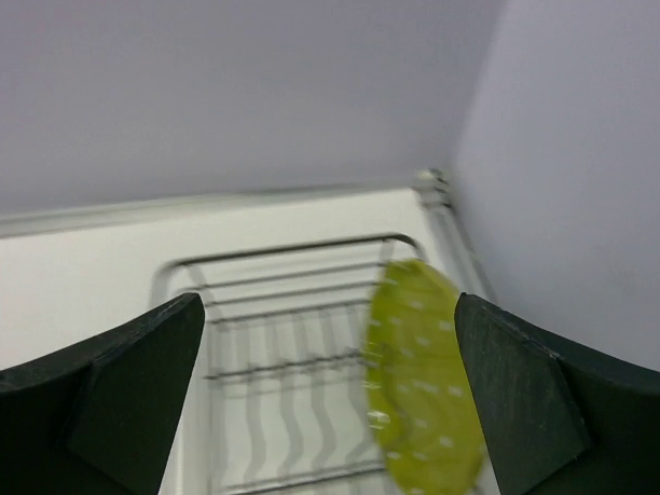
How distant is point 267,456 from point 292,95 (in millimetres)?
386

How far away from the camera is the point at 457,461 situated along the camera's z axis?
1.005 feet

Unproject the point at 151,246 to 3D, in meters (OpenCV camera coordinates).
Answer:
(-0.228, -0.002, 0.540)

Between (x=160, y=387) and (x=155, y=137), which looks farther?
(x=155, y=137)

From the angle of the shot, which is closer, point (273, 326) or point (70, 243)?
point (273, 326)

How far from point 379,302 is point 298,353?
0.377 feet

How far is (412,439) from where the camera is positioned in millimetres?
354

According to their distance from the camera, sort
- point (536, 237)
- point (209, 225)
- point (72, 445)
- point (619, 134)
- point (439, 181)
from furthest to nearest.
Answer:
point (439, 181) → point (209, 225) → point (536, 237) → point (619, 134) → point (72, 445)

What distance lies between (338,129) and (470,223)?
225mm

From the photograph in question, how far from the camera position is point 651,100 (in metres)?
0.296

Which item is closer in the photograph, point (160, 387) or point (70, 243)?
point (160, 387)

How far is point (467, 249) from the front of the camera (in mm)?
565

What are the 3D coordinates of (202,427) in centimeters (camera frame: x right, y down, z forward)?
(-12.5, 17.7, 41.5)

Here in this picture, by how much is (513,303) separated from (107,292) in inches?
19.20

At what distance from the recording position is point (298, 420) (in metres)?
0.419

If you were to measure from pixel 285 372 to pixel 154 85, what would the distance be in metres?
0.338

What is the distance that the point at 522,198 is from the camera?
0.469m

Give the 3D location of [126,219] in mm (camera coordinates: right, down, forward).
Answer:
(-276, -38, 571)

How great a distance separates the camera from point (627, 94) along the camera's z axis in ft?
1.032

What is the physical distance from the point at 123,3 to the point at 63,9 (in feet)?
0.174

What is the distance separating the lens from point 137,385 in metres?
0.101

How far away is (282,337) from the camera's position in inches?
18.51

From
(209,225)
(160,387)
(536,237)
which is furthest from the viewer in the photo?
(209,225)
